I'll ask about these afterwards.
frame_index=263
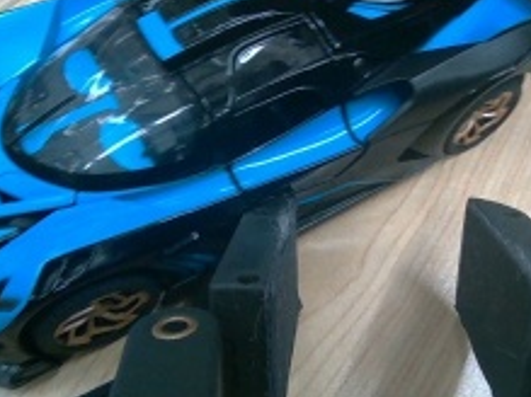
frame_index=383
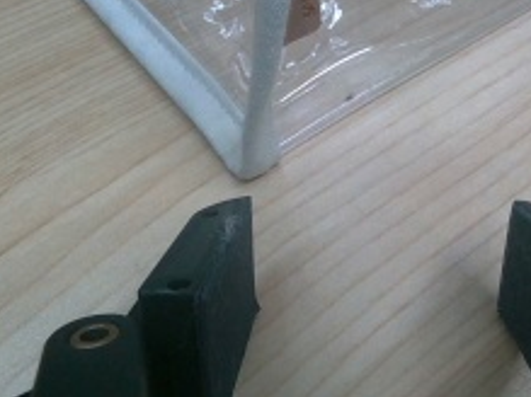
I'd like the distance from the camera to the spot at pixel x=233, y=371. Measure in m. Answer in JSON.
{"estimate_m": 0.082}

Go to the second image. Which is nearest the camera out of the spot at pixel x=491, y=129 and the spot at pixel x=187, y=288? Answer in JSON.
{"estimate": "spot at pixel x=187, y=288"}

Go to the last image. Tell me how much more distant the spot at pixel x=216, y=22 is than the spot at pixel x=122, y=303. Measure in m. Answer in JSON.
{"estimate_m": 0.041}

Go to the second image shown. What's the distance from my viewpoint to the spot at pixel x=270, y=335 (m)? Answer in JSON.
{"estimate_m": 0.105}

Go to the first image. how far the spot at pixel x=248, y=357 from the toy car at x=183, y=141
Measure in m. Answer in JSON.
{"estimate_m": 0.042}

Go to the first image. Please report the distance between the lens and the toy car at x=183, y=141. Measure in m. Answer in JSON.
{"estimate_m": 0.094}

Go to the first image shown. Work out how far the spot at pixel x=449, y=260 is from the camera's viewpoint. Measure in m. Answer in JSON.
{"estimate_m": 0.112}

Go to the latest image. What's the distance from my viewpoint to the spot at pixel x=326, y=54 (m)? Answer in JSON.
{"estimate_m": 0.144}

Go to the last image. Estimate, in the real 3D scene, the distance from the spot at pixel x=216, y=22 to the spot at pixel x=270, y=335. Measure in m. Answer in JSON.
{"estimate_m": 0.092}

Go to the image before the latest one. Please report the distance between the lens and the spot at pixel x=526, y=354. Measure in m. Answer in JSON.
{"estimate_m": 0.066}

